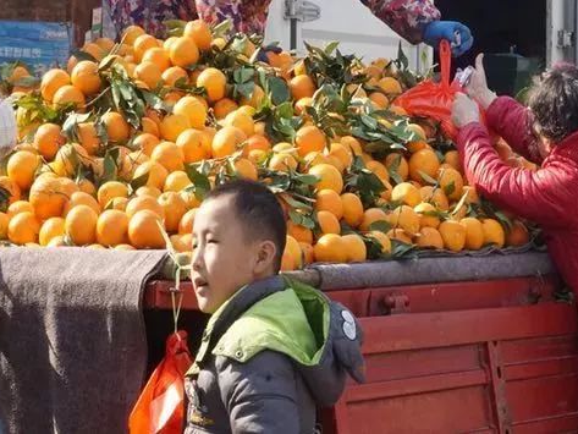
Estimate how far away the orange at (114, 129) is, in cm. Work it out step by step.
Opposite edges: (116, 111), (116, 143)
Physical size: about 10.0 cm
Size in pixels = 143 - 111 = 32 px
Focal length: about 1470 px
Distance from the camera = focal length * physical size / size in pixels = 1470 * 10.0 / 32 = 459.4 cm
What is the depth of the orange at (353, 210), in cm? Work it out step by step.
Opposite edges: (351, 193), (354, 227)
Physical size: about 10.3 cm
Size in pixels = sqrt((354 - 351)^2 + (227 - 193)^2) = 34 px
Distance from the camera = focal length * physical size / size in pixels = 1470 * 10.3 / 34 = 445.3 cm
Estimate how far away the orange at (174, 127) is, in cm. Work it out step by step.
Opposite edges: (158, 127), (190, 127)
Physical size: about 10.0 cm
Size in pixels = 190 - 158 = 32 px
Distance from the camera = focal length * physical size / size in pixels = 1470 * 10.0 / 32 = 459.4 cm
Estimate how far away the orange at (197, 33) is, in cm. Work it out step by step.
Opposite edges: (185, 24), (210, 44)
Physical size: about 11.1 cm
Size in pixels = sqrt((210 - 185)^2 + (44 - 24)^2) = 32 px
Distance from the camera = focal length * physical size / size in pixels = 1470 * 11.1 / 32 = 509.9 cm
